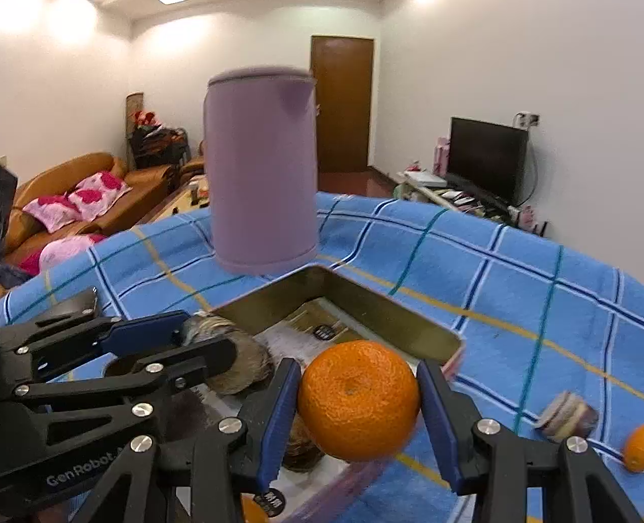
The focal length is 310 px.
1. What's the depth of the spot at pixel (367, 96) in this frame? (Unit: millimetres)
3876
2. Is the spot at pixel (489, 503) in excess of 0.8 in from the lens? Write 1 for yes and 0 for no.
1
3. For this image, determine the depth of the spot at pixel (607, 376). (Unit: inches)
6.7
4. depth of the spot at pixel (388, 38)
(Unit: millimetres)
3211
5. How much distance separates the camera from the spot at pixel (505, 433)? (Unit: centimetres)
6.2
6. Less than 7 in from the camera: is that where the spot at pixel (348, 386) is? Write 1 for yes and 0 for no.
1
